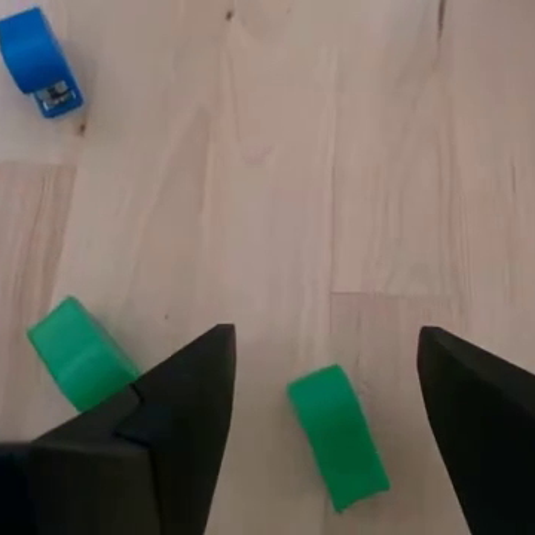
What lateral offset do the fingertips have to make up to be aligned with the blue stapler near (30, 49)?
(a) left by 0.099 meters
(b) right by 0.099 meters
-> a
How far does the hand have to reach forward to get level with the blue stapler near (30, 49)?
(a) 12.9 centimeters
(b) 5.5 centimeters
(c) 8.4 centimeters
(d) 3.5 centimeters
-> c
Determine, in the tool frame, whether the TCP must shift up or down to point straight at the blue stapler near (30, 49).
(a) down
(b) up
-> b
